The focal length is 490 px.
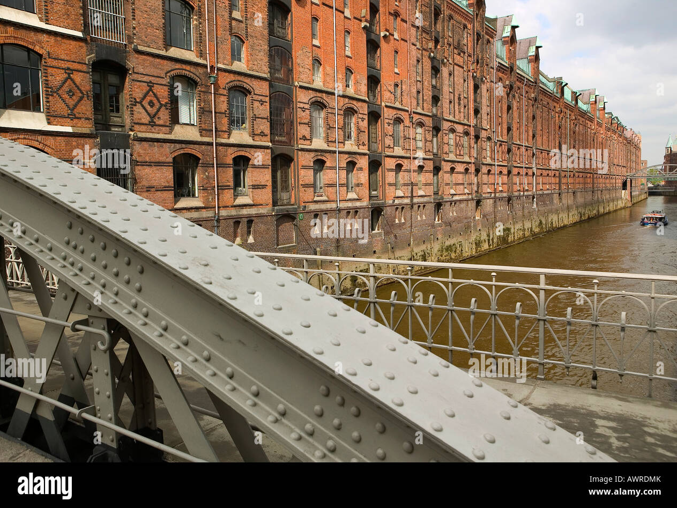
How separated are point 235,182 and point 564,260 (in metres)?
22.9

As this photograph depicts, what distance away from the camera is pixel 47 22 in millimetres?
12743

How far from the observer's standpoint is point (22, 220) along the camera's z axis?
2428 millimetres

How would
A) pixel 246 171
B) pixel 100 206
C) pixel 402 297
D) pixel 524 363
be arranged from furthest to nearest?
pixel 402 297 → pixel 246 171 → pixel 524 363 → pixel 100 206

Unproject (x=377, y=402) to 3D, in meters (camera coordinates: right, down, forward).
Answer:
(0.12, 0.45, 1.49)

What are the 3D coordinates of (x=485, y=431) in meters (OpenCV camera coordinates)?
(0.47, 0.56, 1.56)

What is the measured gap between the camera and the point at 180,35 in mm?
16185

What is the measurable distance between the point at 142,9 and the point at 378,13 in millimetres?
14916

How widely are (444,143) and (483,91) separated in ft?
30.0

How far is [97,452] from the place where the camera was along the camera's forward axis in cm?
233

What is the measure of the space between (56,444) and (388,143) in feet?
83.8

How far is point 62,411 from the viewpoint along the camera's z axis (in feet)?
9.30

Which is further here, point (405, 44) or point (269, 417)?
point (405, 44)

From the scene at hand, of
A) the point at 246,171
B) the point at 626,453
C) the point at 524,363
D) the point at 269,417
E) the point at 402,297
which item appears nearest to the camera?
the point at 269,417

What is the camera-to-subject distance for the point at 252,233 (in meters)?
18.7

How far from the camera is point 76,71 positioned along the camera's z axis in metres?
13.5

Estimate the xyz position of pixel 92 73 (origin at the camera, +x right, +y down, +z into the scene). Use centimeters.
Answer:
(-704, -515, 1407)

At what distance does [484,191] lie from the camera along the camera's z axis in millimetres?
38671

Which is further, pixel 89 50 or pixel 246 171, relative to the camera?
pixel 246 171

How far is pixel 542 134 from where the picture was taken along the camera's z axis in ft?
174

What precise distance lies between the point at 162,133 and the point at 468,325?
37.6ft

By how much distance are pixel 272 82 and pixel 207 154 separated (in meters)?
4.60

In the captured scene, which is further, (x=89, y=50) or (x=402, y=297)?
(x=402, y=297)
